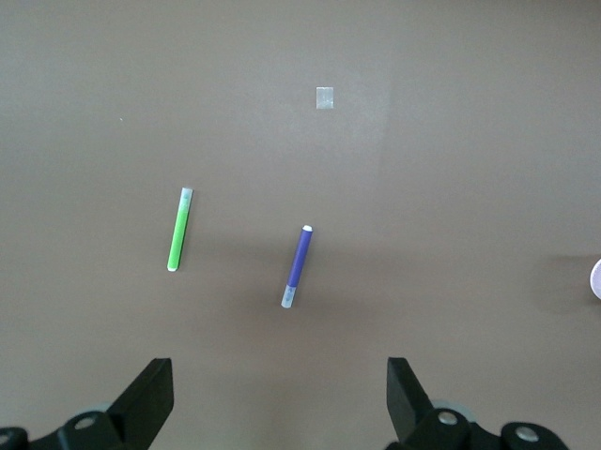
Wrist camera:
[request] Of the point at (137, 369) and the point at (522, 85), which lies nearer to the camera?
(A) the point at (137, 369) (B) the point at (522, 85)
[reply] (B)
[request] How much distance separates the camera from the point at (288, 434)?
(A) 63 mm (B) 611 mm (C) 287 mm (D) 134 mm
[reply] (B)
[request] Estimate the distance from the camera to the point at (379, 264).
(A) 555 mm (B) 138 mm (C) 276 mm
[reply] (A)
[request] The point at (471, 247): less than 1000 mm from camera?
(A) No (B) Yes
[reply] (B)
